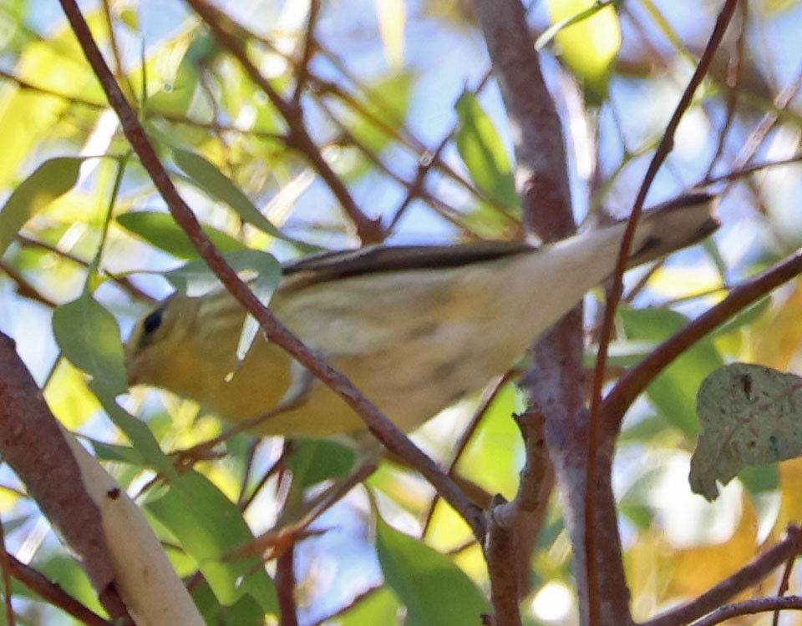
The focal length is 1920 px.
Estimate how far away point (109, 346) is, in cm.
32.0
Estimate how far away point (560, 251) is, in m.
0.411
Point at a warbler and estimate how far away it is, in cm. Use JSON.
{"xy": [393, 322], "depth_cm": 43.9}
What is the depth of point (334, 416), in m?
0.422
